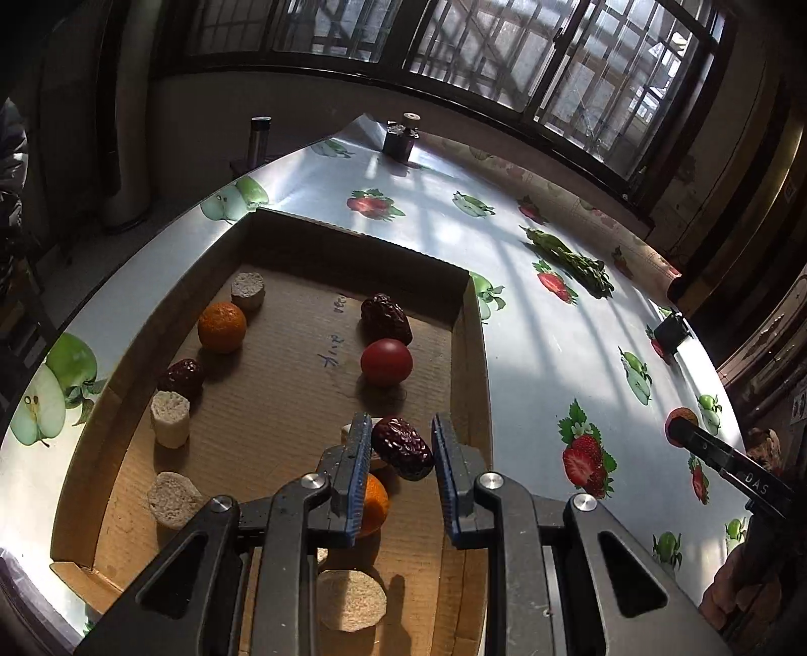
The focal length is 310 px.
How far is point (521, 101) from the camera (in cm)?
96.2
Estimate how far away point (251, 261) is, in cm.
23.7
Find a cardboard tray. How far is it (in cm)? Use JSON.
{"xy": [276, 401], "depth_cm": 17.2}
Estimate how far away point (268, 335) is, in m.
0.199
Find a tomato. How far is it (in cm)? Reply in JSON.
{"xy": [388, 358], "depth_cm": 18.7}
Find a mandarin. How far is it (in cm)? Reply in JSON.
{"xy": [222, 324], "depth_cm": 16.5}
